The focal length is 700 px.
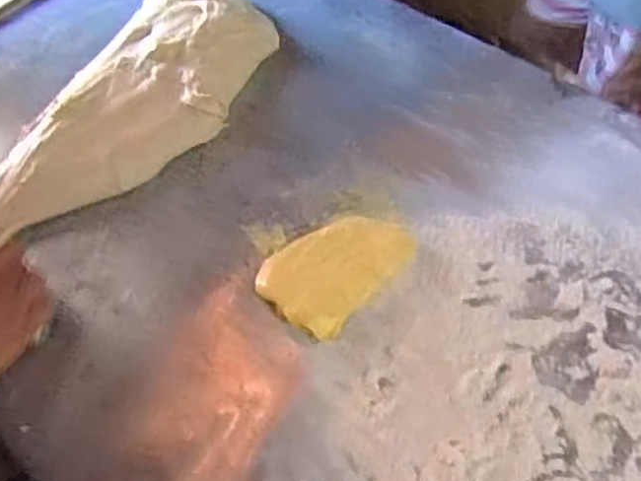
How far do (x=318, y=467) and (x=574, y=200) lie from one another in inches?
13.73

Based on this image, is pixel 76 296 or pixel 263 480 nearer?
pixel 263 480

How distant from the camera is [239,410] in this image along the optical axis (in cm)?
57.3

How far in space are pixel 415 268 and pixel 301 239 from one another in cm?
11.0

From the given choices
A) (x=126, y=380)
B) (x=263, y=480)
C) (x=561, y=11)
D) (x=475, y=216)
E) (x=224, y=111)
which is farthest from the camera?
(x=561, y=11)

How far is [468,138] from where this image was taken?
2.365 feet

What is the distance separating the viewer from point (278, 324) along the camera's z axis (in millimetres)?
608

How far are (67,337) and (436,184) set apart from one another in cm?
37.2

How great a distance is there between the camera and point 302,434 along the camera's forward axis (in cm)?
55.3

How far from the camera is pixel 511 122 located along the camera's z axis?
2.385 ft

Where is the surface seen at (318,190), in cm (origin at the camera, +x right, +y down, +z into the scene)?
(-0.2, -4.9, 68.8)

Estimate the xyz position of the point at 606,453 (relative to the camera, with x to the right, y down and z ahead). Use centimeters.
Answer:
(21.5, 16.0, 52.3)

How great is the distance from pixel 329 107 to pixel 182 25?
0.189m

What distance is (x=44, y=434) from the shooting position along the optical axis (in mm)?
573

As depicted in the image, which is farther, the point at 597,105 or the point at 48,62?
the point at 48,62

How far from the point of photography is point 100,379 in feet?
1.973

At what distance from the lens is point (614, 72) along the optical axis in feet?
3.955

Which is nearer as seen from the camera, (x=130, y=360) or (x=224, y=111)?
(x=130, y=360)

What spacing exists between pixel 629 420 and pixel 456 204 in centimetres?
24.6

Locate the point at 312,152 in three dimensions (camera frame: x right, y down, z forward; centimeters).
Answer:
(-0.9, -9.0, 71.9)

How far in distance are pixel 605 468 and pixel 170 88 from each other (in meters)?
0.548

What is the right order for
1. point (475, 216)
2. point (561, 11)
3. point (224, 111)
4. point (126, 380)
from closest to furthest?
point (126, 380) < point (475, 216) < point (224, 111) < point (561, 11)

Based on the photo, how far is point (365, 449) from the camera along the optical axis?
54.1 cm
